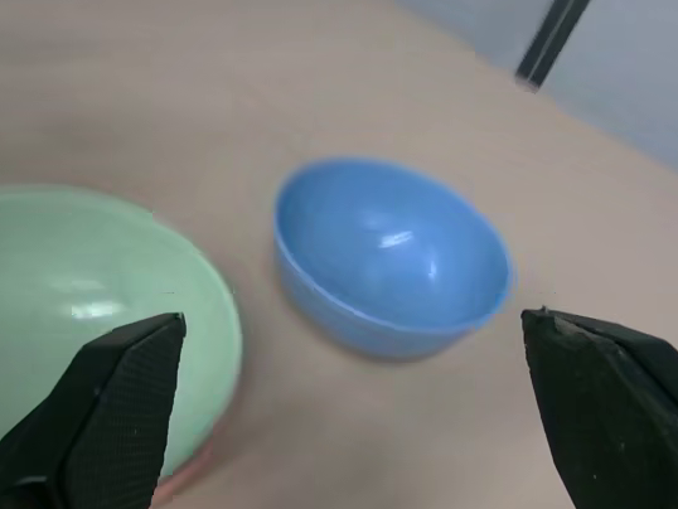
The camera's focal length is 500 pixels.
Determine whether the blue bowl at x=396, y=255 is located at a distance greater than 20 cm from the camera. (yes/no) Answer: yes
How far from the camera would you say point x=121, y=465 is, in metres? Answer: 0.068
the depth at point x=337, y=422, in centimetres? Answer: 23.2
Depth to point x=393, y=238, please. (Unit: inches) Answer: 12.9
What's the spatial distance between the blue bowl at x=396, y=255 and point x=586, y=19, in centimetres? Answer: 63.1
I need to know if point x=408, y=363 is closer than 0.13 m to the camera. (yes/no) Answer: no
